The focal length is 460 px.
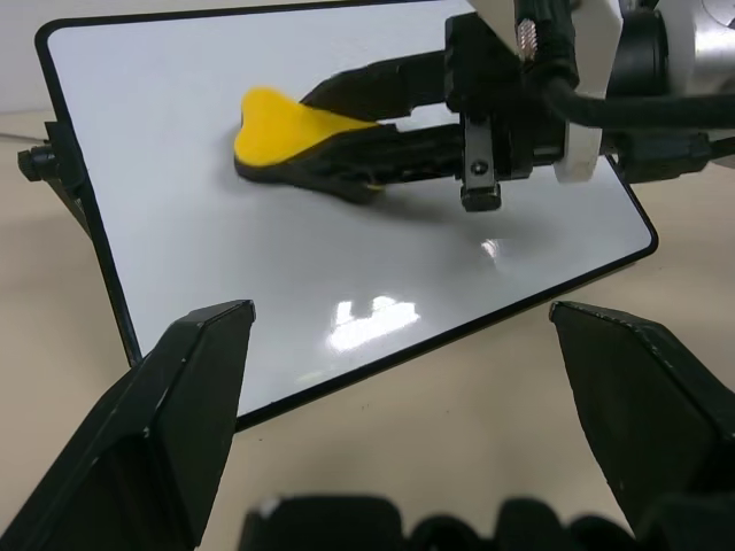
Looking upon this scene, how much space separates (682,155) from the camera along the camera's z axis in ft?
0.56

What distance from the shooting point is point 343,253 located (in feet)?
0.69

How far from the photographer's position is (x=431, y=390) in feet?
0.64

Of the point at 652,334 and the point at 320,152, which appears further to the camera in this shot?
the point at 320,152

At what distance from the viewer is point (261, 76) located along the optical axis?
23.3cm

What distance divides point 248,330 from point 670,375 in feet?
0.26

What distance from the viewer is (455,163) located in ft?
0.58

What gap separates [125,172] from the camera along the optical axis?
196 millimetres

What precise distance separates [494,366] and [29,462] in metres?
0.19

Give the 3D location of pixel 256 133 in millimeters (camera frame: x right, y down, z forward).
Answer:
(-48, -62, 196)

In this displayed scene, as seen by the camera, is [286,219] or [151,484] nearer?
[151,484]

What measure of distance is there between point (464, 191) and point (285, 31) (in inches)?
6.14

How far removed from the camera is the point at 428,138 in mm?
174

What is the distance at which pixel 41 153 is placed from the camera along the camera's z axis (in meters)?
0.19

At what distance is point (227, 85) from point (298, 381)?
150mm

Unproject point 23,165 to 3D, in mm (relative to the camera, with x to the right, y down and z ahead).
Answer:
(-142, -46, 186)

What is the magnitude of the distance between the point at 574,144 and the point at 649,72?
36 millimetres

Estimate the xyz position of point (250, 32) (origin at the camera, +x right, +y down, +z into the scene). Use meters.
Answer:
(-0.062, -0.131, 0.241)

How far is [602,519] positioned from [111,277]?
18.5 centimetres

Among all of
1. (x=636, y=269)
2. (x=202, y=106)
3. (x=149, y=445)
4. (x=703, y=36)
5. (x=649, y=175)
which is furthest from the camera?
(x=636, y=269)

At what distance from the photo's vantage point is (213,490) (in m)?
0.08

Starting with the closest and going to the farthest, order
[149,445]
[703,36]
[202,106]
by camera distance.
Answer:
[149,445] < [703,36] < [202,106]

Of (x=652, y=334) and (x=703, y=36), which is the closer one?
(x=652, y=334)
